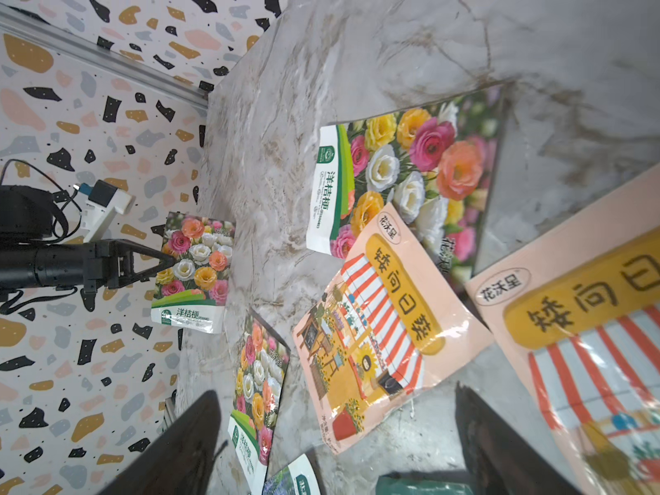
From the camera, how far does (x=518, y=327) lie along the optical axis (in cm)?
13.9

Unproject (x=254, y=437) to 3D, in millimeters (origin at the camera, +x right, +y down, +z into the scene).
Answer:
(-93, 218, 346)

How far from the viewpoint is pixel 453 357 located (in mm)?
163

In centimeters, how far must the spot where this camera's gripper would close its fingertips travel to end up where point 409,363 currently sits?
10.2

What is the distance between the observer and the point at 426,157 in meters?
0.19

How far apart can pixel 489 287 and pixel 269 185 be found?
299 millimetres

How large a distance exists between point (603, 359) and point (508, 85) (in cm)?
13.6

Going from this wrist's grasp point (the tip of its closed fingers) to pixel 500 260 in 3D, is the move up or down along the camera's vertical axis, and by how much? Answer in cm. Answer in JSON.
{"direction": "up", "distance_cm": 4.3}

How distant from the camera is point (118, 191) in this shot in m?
0.40

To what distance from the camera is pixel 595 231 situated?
0.392ft

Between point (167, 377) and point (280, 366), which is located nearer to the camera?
point (280, 366)

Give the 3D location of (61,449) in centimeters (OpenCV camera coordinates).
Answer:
(-57.7, 40.6, 61.6)

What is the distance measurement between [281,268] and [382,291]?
155 mm

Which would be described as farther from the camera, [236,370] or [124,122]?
[124,122]

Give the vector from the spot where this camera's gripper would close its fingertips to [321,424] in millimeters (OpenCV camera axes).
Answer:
(-11, 95, 150)

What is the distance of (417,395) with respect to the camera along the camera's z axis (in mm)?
181

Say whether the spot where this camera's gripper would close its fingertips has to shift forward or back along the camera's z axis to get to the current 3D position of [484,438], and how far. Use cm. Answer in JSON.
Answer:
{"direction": "back", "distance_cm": 2.0}

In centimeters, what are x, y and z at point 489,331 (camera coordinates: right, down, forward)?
(8.8, 4.3, 15.1)

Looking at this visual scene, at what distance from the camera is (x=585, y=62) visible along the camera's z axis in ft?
0.42

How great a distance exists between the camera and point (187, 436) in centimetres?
7.6

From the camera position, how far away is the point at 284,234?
33.3 centimetres

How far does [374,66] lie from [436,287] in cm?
18.5

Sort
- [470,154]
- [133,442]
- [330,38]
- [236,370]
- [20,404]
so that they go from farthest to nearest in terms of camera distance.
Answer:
[133,442], [20,404], [236,370], [330,38], [470,154]

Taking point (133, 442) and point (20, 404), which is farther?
point (133, 442)

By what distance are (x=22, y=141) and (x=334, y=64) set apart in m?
0.65

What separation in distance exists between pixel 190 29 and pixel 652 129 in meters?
0.64

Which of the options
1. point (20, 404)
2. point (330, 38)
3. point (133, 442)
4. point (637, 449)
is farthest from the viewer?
point (133, 442)
